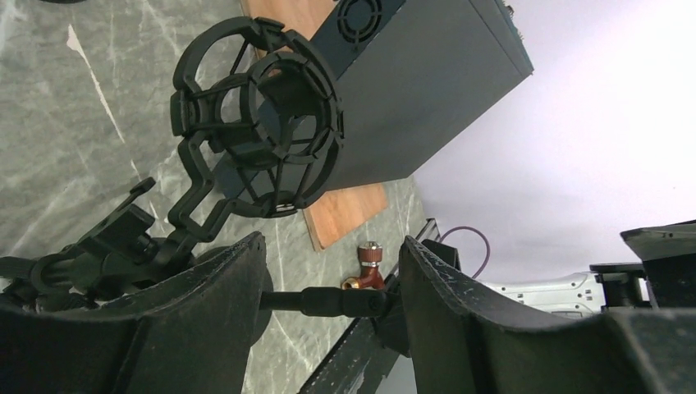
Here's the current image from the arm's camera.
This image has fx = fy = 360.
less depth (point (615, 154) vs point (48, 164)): point (48, 164)
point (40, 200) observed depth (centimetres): 25.2
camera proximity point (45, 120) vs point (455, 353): point (455, 353)
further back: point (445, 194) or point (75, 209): point (445, 194)
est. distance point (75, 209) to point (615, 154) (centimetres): 82.7
